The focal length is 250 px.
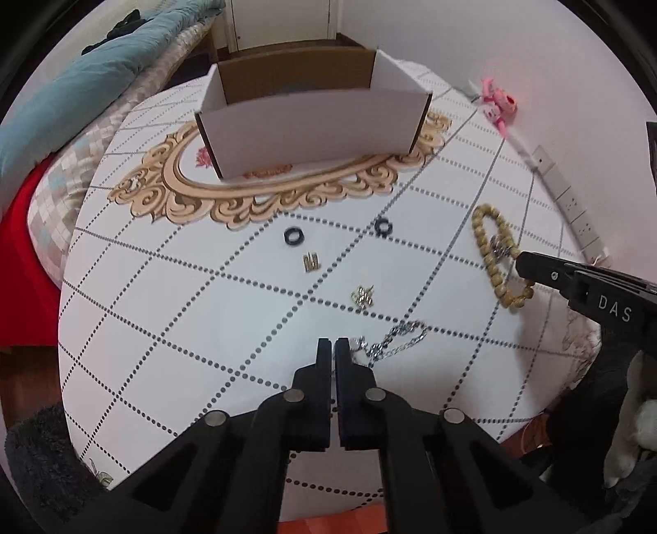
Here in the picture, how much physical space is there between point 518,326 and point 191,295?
242 mm

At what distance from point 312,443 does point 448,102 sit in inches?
16.20

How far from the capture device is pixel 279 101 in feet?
0.445

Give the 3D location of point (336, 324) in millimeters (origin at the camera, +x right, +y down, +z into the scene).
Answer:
(4, 27, 150)

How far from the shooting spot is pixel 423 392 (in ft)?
0.446

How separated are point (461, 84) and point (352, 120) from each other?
0.977 m

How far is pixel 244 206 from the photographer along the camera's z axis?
0.587 ft

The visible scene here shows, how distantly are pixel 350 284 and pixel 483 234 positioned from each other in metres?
0.121

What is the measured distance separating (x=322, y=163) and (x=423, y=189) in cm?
9.0

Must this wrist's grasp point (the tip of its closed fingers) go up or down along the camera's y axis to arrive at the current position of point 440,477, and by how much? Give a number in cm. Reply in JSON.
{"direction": "down", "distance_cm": 2.3}

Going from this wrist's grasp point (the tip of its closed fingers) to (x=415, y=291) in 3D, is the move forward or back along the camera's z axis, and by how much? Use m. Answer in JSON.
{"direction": "forward", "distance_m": 0.030}

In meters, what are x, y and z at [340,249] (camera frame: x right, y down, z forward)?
(0.007, -0.020, 0.169)

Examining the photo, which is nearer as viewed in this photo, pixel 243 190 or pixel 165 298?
pixel 165 298

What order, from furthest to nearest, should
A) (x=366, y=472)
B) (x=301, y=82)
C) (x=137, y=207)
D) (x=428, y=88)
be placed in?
(x=301, y=82) → (x=137, y=207) → (x=428, y=88) → (x=366, y=472)

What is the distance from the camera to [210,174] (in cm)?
19.2

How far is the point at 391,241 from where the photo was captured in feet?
0.568

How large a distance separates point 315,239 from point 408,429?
0.440 ft

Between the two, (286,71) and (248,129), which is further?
(286,71)

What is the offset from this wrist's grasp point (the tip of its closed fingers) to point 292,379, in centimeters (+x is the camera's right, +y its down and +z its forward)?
(-2.2, 2.3, 0.6)

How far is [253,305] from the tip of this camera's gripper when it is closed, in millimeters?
55

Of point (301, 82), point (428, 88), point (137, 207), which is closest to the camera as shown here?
point (428, 88)

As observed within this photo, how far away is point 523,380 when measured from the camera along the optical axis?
138 mm

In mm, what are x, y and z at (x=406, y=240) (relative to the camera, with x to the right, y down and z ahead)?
(55, -28, 175)

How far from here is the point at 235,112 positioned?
0.440 feet

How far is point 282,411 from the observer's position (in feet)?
0.228

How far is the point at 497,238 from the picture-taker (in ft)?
0.591
